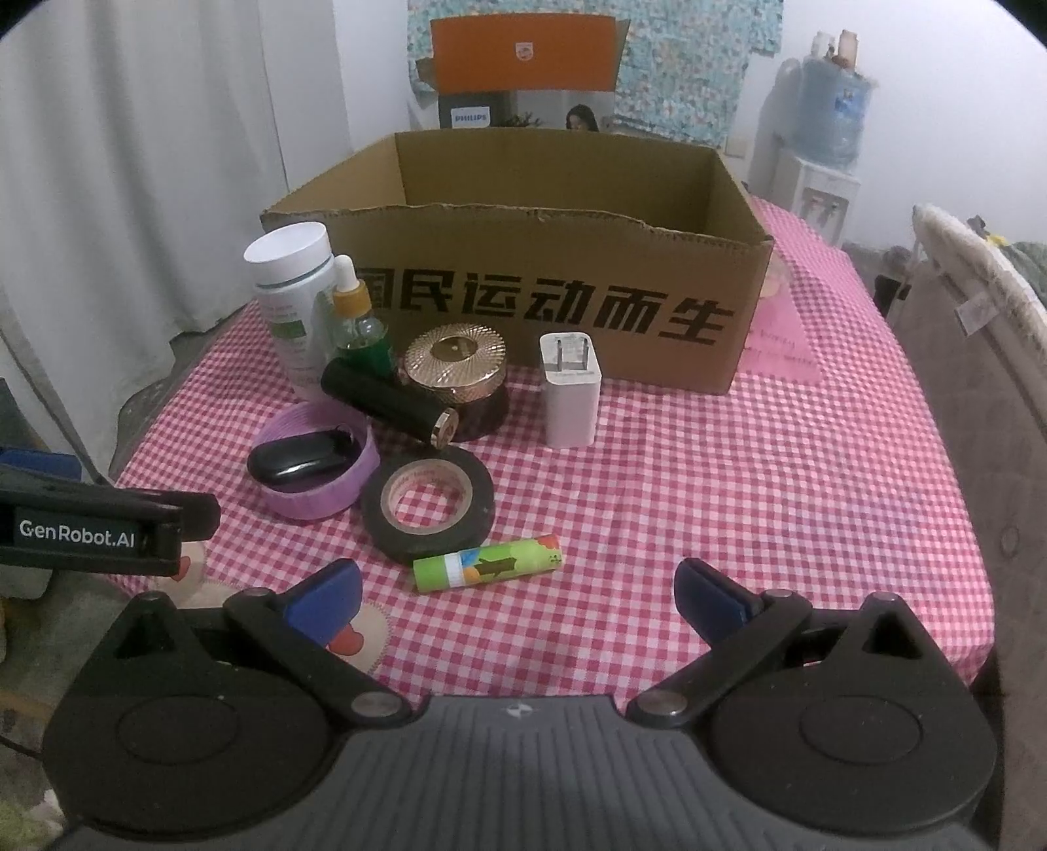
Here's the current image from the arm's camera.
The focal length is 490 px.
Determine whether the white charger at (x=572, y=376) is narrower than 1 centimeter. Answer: no
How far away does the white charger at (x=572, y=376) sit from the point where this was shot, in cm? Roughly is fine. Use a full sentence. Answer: The white charger at (x=572, y=376) appears at a camera distance of 24 centimeters.
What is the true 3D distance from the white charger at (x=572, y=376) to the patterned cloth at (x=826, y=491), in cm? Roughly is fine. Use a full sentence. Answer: The estimated distance from the patterned cloth at (x=826, y=491) to the white charger at (x=572, y=376) is 16 centimeters.
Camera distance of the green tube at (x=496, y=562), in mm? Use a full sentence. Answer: The camera is separated from the green tube at (x=496, y=562) by 206 millimeters.
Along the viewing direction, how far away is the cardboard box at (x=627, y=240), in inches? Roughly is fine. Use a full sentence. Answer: The cardboard box at (x=627, y=240) appears at a camera distance of 9 inches.
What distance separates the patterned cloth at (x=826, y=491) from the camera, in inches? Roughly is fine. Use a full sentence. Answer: The patterned cloth at (x=826, y=491) is at a depth of 9 inches.
